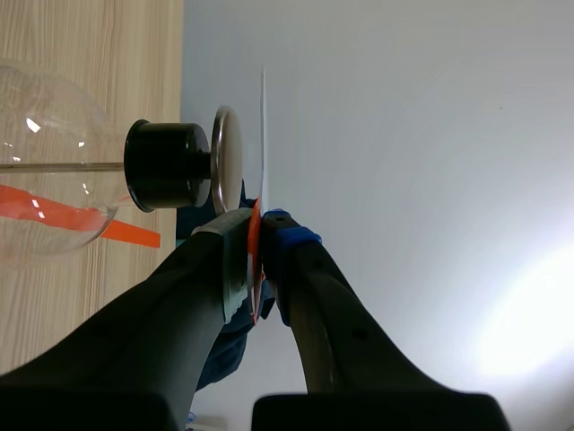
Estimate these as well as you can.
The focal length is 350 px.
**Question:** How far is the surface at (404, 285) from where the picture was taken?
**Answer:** That's 1256 mm.

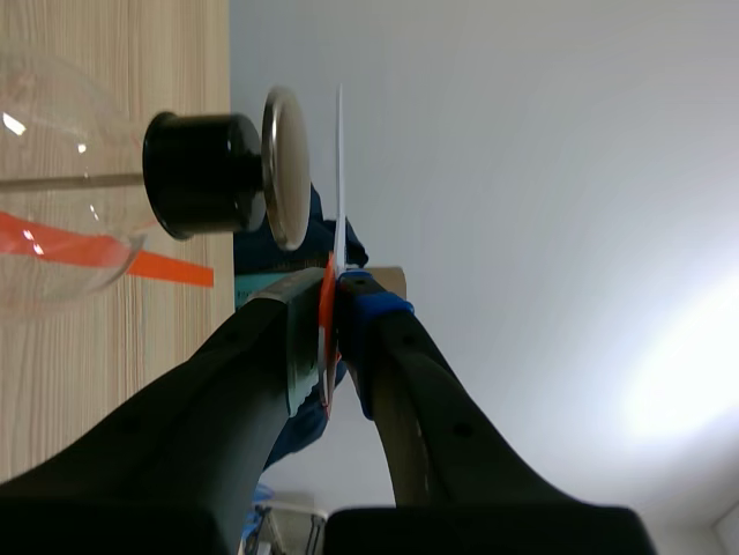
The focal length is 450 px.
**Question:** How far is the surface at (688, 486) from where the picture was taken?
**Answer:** That's 1765 mm.

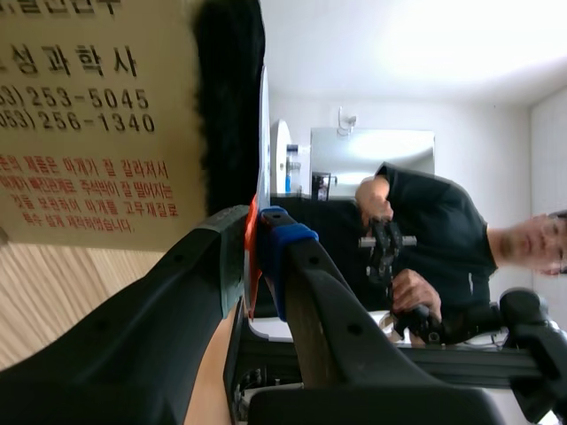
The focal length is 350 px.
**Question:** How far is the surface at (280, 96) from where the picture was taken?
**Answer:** That's 2308 mm.

